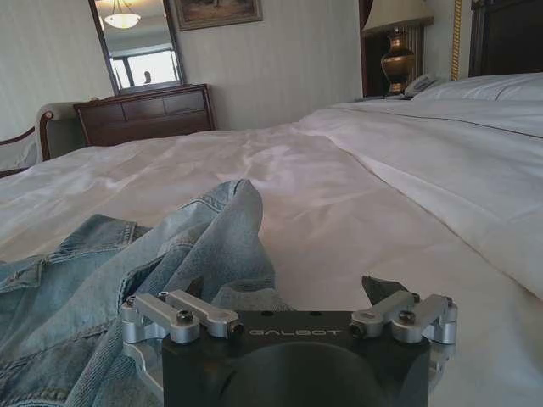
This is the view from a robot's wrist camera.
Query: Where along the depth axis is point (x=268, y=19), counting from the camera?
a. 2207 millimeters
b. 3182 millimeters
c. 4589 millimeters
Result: b.
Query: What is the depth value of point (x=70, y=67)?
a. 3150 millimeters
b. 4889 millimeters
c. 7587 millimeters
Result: a.
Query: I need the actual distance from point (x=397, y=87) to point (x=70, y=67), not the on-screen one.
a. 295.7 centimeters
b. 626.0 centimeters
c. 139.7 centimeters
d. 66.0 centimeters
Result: a.
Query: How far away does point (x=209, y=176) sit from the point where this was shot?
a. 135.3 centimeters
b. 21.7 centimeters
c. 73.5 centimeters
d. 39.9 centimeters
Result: c.
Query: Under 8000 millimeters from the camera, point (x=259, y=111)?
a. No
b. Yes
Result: b.
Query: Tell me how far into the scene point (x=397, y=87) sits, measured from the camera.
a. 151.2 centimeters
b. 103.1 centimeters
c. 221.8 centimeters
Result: c.
